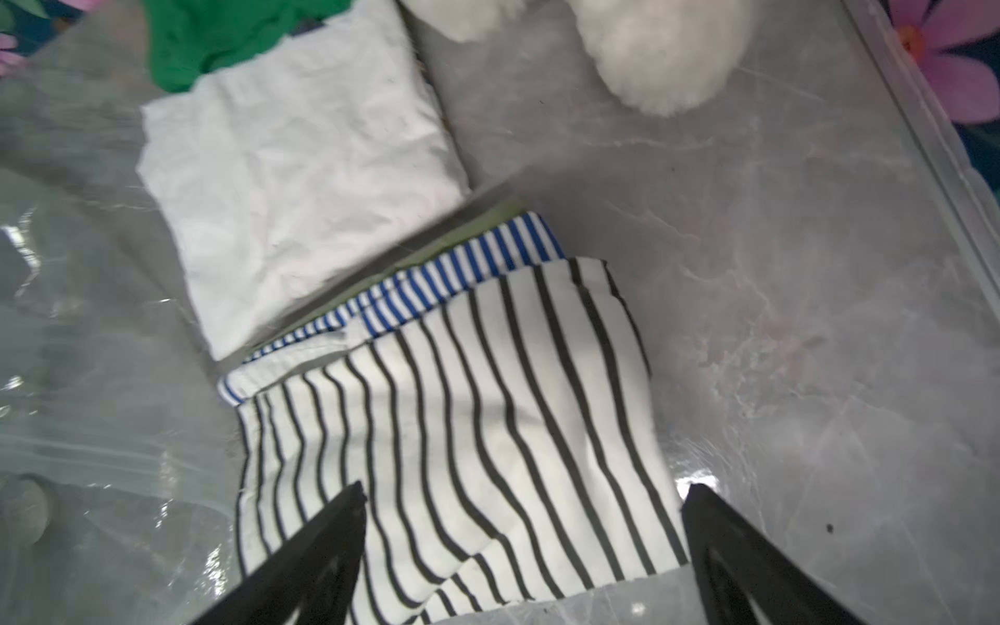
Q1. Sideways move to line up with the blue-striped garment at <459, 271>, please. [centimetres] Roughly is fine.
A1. Looks like 3 centimetres to the left.

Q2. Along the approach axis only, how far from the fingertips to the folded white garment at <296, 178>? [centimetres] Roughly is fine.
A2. 20 centimetres ahead.

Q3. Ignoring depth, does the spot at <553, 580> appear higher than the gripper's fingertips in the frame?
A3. No.

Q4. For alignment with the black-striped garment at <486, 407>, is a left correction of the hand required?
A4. Yes

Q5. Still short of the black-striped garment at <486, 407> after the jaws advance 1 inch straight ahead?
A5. Yes

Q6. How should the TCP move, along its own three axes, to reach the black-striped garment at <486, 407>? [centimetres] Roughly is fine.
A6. Go 1 centimetre to the left, 3 centimetres down and 7 centimetres forward.

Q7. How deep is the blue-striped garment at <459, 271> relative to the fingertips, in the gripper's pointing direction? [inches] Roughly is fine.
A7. Roughly 5 inches.

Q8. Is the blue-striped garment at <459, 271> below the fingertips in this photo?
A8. No.

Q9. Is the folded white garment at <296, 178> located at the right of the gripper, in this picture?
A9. No

